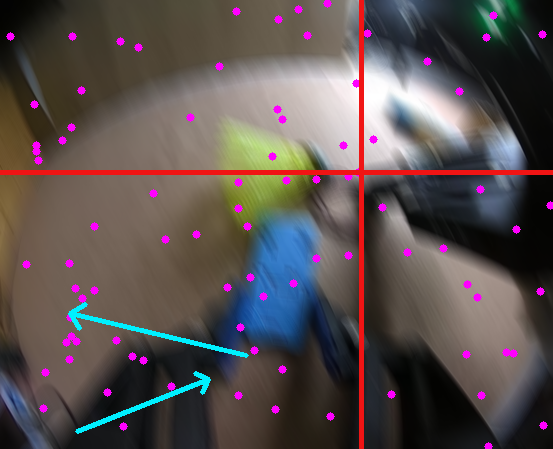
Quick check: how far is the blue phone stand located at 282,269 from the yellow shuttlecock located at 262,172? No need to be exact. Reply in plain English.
Approximately 2 inches.
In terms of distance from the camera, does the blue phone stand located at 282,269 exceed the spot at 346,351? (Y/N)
Y
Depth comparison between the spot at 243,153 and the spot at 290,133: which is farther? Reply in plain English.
The spot at 290,133 is further away.
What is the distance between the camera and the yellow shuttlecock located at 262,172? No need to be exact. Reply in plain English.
4 inches from the camera.
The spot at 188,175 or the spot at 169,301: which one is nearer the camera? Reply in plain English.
That's the spot at 169,301.
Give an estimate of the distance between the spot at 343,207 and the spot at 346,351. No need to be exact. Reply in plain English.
4 inches
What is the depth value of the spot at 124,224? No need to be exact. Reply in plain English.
The depth is 5 inches.
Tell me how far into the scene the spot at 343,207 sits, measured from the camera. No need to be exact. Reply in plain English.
The depth is 6 inches.
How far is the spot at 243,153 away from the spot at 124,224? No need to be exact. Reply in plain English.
Approximately 4 inches.
